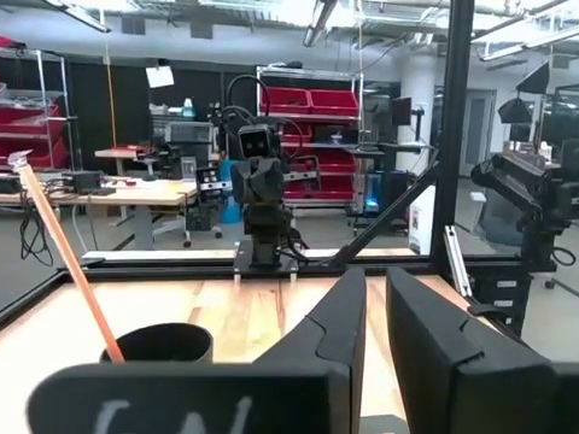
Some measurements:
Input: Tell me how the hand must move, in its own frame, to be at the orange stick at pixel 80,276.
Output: 0.190 meters to the left / 0.071 meters down / 0.138 meters forward
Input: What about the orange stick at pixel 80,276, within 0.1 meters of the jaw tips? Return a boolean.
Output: False
